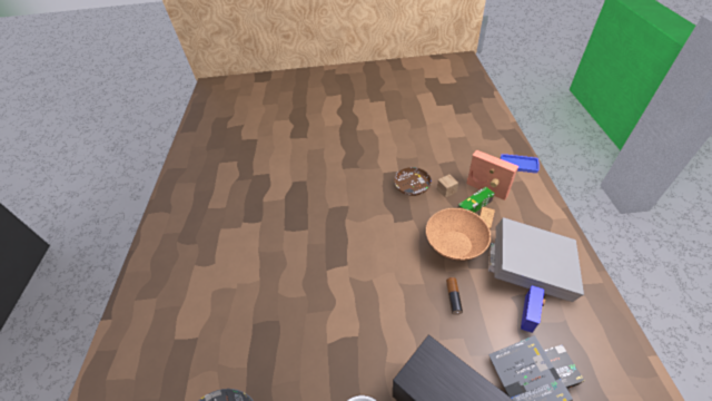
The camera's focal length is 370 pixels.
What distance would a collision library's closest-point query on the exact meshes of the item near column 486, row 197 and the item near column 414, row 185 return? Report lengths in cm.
8.9 cm.

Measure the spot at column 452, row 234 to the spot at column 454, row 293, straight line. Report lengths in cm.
15.3 cm.

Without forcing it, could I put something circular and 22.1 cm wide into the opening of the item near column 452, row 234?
No.

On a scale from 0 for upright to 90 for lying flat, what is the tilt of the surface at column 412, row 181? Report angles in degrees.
90 deg.

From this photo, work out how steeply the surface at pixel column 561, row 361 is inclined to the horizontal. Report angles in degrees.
0 deg.

